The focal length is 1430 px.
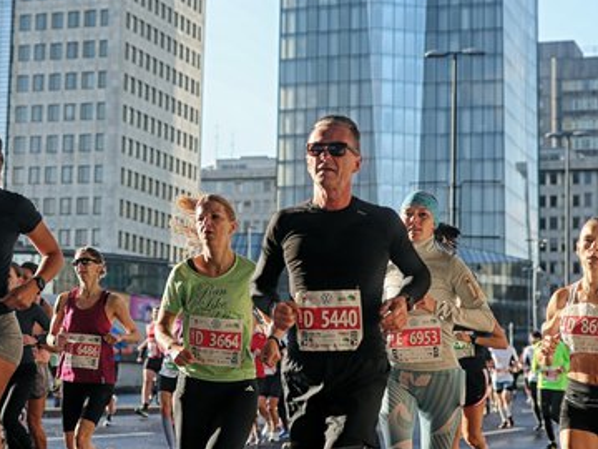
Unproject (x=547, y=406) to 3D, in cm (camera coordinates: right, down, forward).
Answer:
(332, 244, 1970)

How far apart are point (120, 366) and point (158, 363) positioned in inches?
614

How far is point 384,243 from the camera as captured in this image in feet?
20.4

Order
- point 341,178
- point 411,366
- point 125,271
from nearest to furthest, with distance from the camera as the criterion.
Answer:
point 341,178 → point 411,366 → point 125,271

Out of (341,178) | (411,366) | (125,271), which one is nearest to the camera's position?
(341,178)

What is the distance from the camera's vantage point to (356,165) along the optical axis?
6.20 meters

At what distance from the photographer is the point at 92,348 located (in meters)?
11.1

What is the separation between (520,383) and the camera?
63.7 meters

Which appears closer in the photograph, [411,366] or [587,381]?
[587,381]

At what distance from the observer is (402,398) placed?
813 cm

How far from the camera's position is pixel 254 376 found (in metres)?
7.13

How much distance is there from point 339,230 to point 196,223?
1693mm

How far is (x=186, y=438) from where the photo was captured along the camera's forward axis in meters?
7.08

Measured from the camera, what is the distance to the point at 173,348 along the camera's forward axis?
715cm

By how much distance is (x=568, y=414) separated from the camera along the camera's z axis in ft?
22.4

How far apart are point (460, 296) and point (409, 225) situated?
0.60 metres

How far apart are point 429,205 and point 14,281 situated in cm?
290

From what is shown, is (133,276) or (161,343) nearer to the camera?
(161,343)

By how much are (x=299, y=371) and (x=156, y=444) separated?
40.3 feet

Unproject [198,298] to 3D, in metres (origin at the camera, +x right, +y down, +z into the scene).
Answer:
(-0.52, 0.38, 7.38)

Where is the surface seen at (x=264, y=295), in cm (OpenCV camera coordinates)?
(-16, 32, 652)

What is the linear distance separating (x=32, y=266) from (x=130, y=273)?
1630 inches

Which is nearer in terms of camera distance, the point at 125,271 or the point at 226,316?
the point at 226,316
